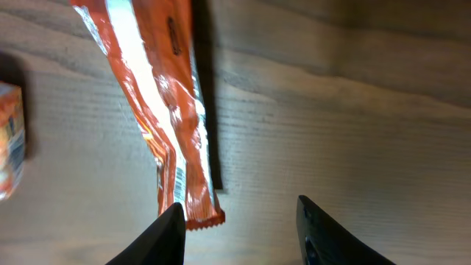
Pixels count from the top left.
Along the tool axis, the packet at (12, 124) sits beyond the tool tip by 1.8 inches.
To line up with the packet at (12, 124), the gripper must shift left.
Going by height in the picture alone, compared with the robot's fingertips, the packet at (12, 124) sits higher.
